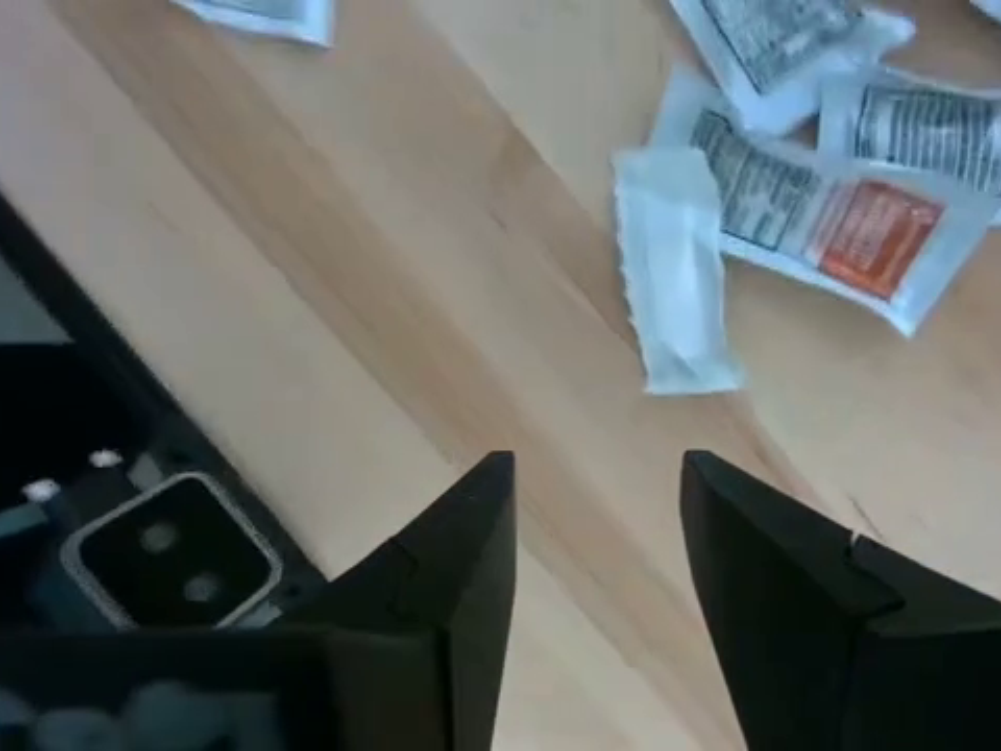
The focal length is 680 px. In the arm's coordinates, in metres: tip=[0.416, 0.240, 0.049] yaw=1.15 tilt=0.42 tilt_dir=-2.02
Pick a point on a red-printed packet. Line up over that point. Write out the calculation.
Red-printed packet: pixel (835, 211)
Spot straight below the gripper: (693, 377)
Error right in the image: about 0.026 m
Error up in the image: about 0.039 m
Image right, in the arm's axes = (cos(yaw), sin(yaw)) = (cos(1.15), sin(1.15)) = (0.408, 0.913)
Image up, in the arm's axes = (-sin(yaw), cos(yaw)) = (-0.913, 0.408)
Move = error right * image right + error up * image up = 0.026 * (0.408, 0.913) + 0.039 * (-0.913, 0.408) = (-0.025, 0.040) m
Goal = tip + move = (0.416, 0.240) + (-0.025, 0.040) = (0.391, 0.280) m
Length of the move = sqrt((-0.025)^2 + 0.040^2) = 0.047 m
Lined up already (within 0.02 m)? 0.047 >= 0.02, so no
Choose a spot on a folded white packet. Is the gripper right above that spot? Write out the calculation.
Folded white packet: pixel (680, 297)
Spot straight below the gripper: (693, 377)
Error right in the image: about -0.004 m
Error up in the image: about 0.019 m
Image right, in the arm's axes = (cos(yaw), sin(yaw)) = (cos(1.15), sin(1.15)) = (0.408, 0.913)
Image up, in the arm's axes = (-sin(yaw), cos(yaw)) = (-0.913, 0.408)
Move = error right * image right + error up * image up = -0.004 * (0.408, 0.913) + 0.019 * (-0.913, 0.408) = (-0.019, 0.004) m
Goal = tip + move = (0.416, 0.240) + (-0.019, 0.004) = (0.397, 0.244) m
Length of the move = sqrt((-0.019)^2 + 0.004^2) = 0.019 m
Lined up (within 0.02 m)? 0.019 < 0.02, so yes
